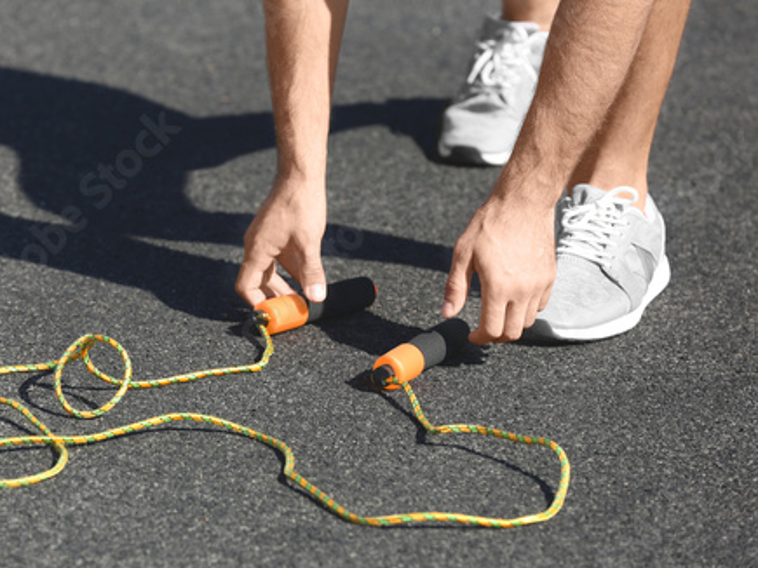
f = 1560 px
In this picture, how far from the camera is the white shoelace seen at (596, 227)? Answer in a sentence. The depth of the white shoelace seen at (596, 227) is 1.84 m.
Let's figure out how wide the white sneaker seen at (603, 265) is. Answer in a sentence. Side to side, the width of the white sneaker seen at (603, 265) is about 0.13 m.
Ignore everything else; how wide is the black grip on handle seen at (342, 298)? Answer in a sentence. Edge to edge, the black grip on handle seen at (342, 298) spans 0.04 m.
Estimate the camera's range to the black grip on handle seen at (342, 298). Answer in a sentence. The camera is separated from the black grip on handle seen at (342, 298) by 1.80 m.
